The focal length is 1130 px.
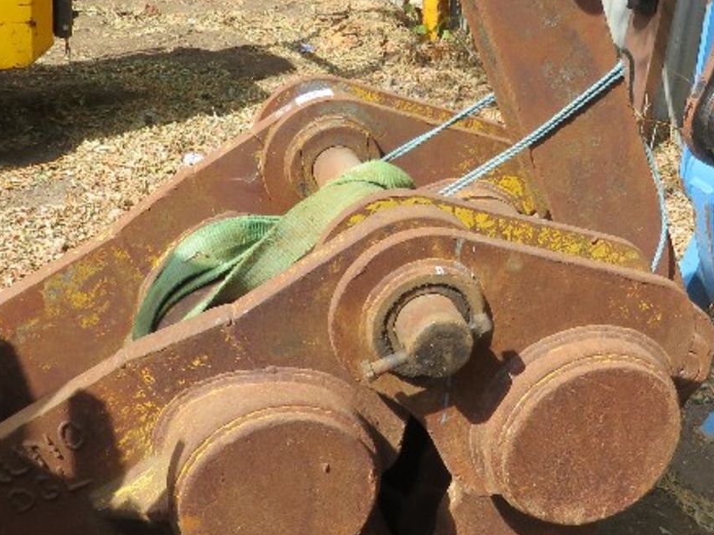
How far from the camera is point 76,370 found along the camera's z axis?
2.38 m

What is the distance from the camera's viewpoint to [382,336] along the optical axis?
1686mm

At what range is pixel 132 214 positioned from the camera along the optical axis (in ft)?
7.62

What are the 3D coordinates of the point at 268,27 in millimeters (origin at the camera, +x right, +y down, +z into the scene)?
(-570, -1558, 7238)

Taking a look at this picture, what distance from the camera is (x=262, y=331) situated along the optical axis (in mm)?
1741

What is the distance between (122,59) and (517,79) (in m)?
4.96

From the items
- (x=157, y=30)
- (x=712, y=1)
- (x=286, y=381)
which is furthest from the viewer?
(x=157, y=30)

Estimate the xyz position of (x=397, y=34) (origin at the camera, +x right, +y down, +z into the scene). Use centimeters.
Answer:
(25, -144, 685)

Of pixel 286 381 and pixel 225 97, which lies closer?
pixel 286 381

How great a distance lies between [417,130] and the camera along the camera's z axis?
8.13 ft

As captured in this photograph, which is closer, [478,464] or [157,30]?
[478,464]

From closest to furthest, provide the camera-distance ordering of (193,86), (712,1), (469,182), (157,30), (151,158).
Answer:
(469,182)
(712,1)
(151,158)
(193,86)
(157,30)

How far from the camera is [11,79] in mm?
6181

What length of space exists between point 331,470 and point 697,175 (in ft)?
5.68

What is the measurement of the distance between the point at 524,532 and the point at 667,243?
0.64 metres

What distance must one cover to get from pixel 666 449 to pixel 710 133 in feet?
3.45

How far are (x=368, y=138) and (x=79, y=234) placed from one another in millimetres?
2213

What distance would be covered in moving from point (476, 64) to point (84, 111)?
2162 millimetres

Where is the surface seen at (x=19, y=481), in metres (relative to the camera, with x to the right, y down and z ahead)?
(-0.52, 0.33, 1.79)

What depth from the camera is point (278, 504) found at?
1.73 meters

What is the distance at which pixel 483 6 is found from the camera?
1926 mm

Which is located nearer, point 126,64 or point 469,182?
point 469,182

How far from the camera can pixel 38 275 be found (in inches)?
90.2
